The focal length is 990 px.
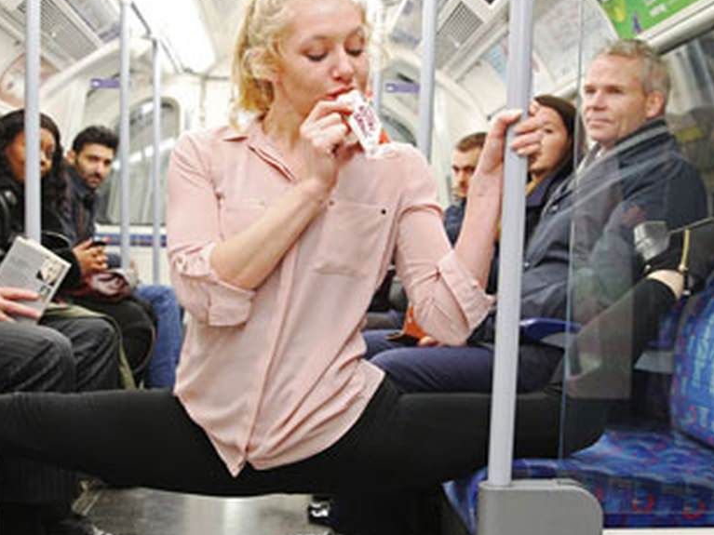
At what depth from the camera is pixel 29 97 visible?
8.83 ft

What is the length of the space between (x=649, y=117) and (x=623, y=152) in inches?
5.3

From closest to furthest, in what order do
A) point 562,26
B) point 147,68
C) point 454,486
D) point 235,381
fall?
point 235,381 < point 454,486 < point 562,26 < point 147,68

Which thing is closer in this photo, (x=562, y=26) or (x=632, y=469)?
(x=632, y=469)

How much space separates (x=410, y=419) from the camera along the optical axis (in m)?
1.83

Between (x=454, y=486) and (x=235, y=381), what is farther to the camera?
(x=454, y=486)

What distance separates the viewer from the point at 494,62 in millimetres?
5802

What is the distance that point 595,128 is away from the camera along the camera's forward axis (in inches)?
75.4

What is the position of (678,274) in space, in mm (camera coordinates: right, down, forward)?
(630, 16, 1992)

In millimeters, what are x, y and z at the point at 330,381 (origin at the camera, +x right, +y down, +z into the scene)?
(-47, 203, 1763)

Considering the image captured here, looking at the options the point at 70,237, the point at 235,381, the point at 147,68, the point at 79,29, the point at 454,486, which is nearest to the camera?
the point at 235,381

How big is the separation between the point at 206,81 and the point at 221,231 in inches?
335

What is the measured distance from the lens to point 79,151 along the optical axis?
5.70m

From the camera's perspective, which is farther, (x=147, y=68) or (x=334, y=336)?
(x=147, y=68)

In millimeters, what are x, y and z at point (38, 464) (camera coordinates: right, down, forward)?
(-719, 446, 2181)

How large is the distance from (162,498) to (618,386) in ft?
6.53

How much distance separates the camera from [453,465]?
1.86 metres

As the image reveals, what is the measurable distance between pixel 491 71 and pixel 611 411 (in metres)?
4.24

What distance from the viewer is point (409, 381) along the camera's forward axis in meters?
2.47

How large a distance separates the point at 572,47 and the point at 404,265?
80 cm

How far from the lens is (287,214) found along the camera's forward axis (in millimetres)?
1633

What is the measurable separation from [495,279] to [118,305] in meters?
1.72

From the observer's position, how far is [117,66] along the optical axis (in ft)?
25.3
